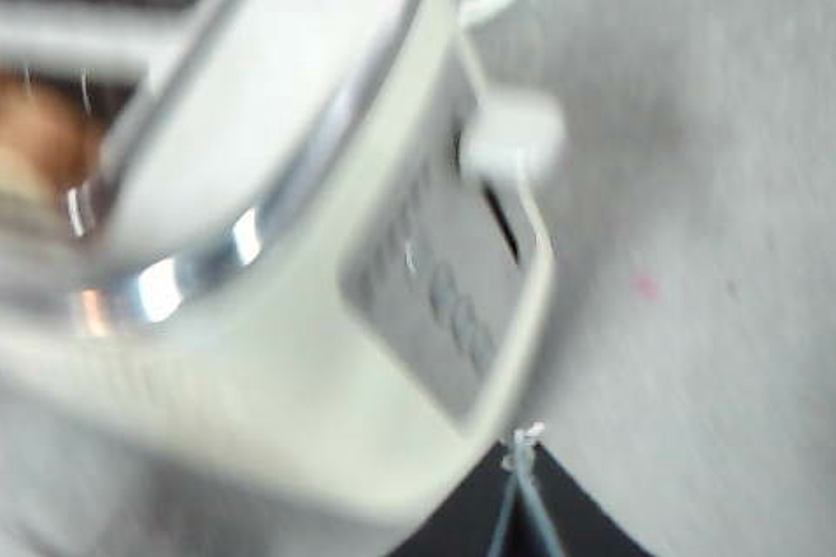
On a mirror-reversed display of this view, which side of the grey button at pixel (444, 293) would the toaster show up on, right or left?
right
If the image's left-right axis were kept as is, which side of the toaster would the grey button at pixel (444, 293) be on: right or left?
right
